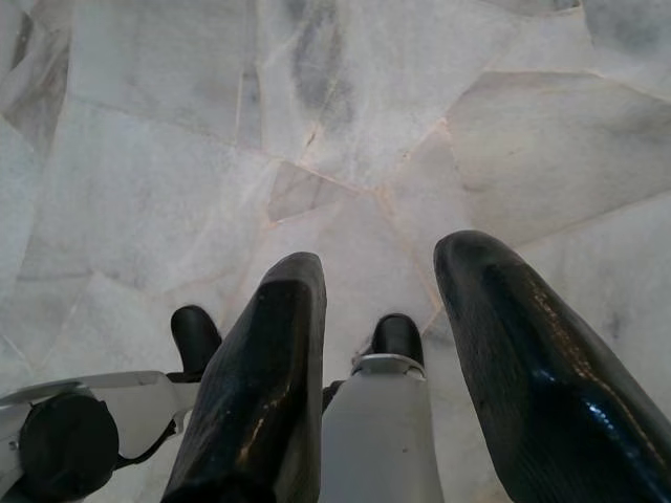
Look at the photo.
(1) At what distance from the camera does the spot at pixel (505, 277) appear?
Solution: Approx. 7.2 cm
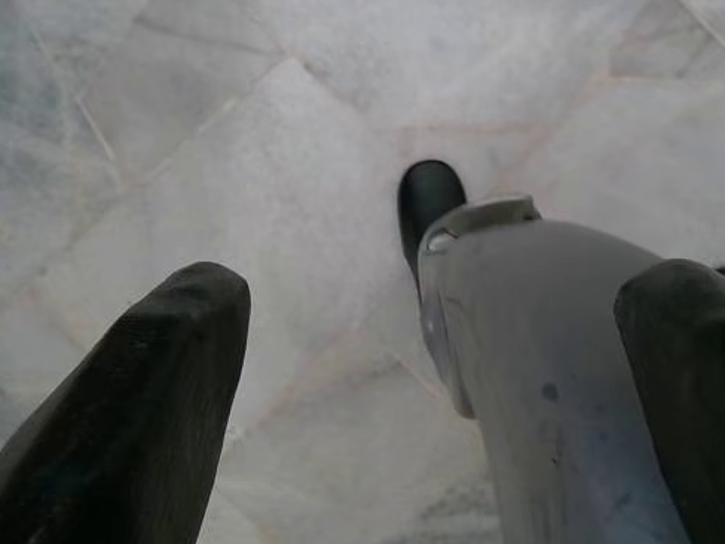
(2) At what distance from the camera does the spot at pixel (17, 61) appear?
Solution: Approx. 60.4 cm
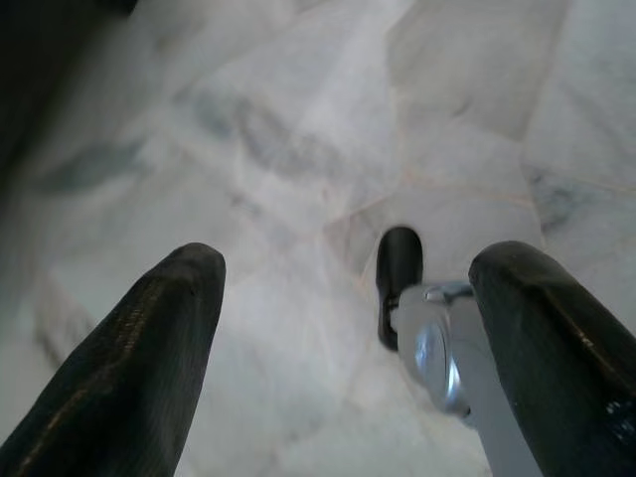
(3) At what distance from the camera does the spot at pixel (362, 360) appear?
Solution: Approx. 63.9 cm
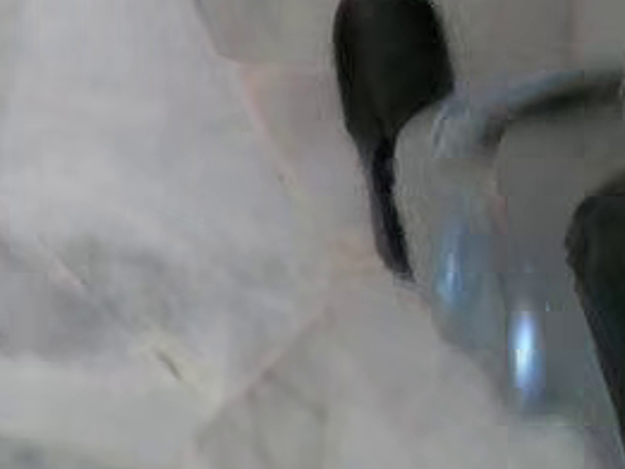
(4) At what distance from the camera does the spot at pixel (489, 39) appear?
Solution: Approx. 61.6 cm
